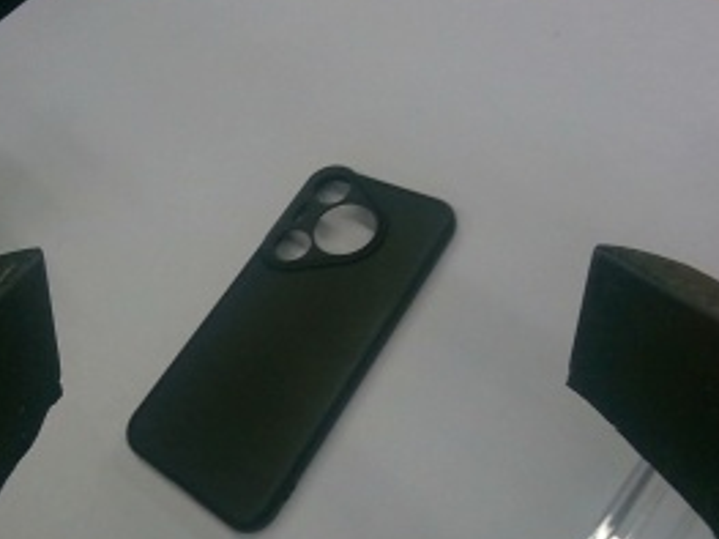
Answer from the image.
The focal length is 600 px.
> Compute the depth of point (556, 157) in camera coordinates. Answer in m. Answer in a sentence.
Seen from the camera, point (556, 157) lies at a depth of 0.285 metres.
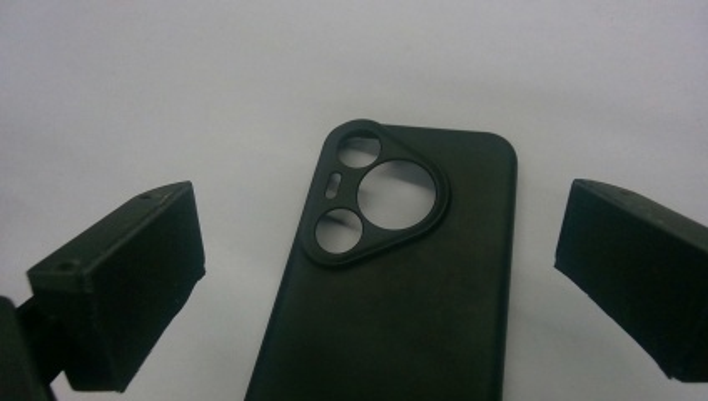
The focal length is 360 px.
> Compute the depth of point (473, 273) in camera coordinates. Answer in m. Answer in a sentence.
Seen from the camera, point (473, 273) lies at a depth of 0.116 metres.
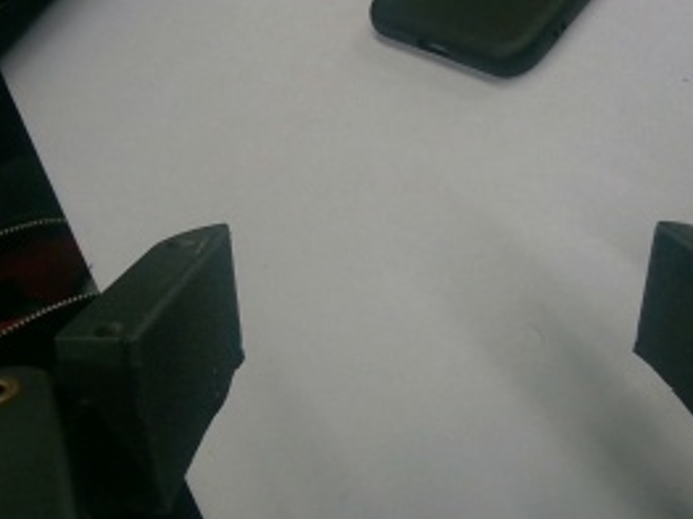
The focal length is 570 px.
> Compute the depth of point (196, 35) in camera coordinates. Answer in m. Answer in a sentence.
Seen from the camera, point (196, 35) lies at a depth of 0.296 metres.
